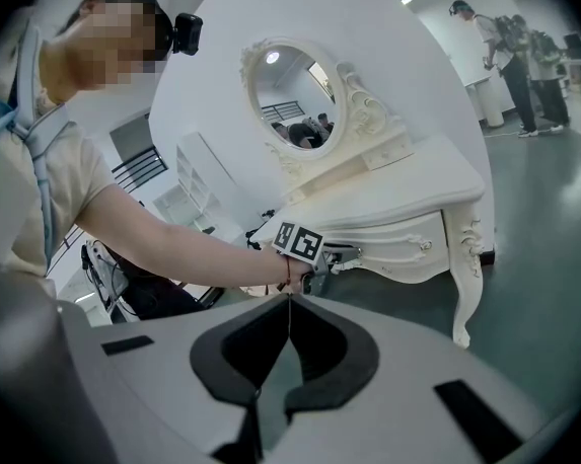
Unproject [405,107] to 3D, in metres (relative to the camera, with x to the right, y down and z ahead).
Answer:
(0.415, -0.443, 0.374)

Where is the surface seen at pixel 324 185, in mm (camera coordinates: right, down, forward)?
(172, -229, 733)

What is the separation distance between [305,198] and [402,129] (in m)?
0.557

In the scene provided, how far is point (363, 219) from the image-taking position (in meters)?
0.318

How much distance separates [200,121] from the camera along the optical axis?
1136 millimetres

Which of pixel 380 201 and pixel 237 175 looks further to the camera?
pixel 237 175

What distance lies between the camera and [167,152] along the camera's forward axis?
226.8cm

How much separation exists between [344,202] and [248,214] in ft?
3.993

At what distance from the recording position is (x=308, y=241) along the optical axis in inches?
11.23

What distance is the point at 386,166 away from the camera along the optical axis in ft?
1.484

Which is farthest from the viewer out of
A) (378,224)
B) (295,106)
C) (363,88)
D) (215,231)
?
(215,231)

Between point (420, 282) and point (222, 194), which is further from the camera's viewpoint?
point (222, 194)

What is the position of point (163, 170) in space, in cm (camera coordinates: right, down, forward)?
(-295.9, -138.0, 282.6)

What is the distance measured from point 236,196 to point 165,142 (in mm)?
2105

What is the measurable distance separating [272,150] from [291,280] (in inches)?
32.29

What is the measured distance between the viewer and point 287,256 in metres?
0.294

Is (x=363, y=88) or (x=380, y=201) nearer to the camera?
(x=380, y=201)

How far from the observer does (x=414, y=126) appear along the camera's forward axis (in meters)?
0.397

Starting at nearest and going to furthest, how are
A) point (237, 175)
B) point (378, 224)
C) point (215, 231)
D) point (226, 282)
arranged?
1. point (226, 282)
2. point (378, 224)
3. point (237, 175)
4. point (215, 231)

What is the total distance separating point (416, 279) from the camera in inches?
13.07

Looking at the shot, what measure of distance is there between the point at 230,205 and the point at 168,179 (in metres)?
2.741

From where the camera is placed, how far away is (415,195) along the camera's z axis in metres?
0.244

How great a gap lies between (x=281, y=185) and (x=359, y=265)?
813mm
